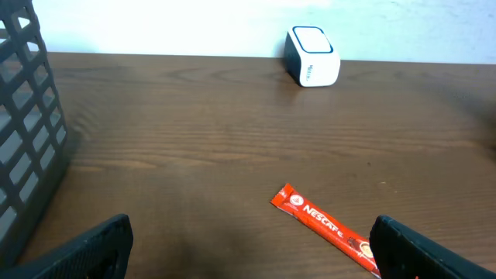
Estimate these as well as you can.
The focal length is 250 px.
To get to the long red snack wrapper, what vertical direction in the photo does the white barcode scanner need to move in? down
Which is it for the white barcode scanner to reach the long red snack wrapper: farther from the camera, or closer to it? closer
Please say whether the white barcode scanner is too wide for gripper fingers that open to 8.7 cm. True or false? true
